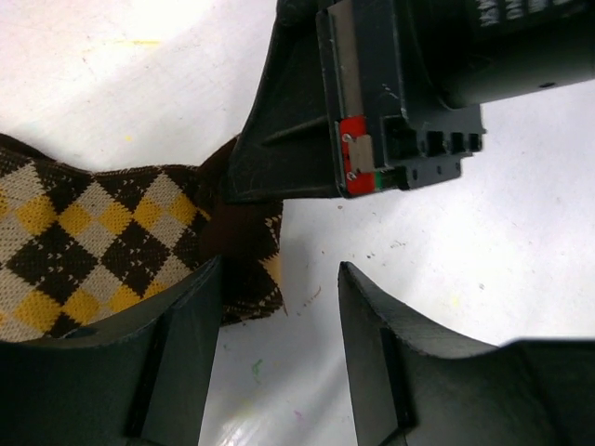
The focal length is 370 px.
the spot at (506, 239) distance to camera	0.236m
the spot at (182, 396) distance from lens	0.096m
farthest of the spot at (17, 303) and the spot at (287, 248)	the spot at (287, 248)
